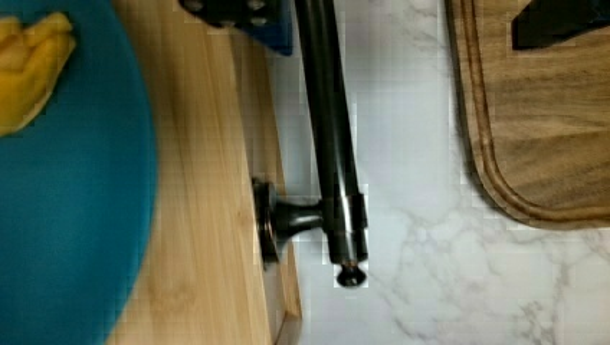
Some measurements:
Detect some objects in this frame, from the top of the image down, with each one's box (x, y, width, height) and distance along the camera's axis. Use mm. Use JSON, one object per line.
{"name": "blue plate", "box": [0, 0, 155, 345], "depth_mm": 197}
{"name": "wooden cutting board", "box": [447, 0, 163, 230], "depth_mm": 303}
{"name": "yellow pepper", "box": [0, 13, 76, 124], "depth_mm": 181}

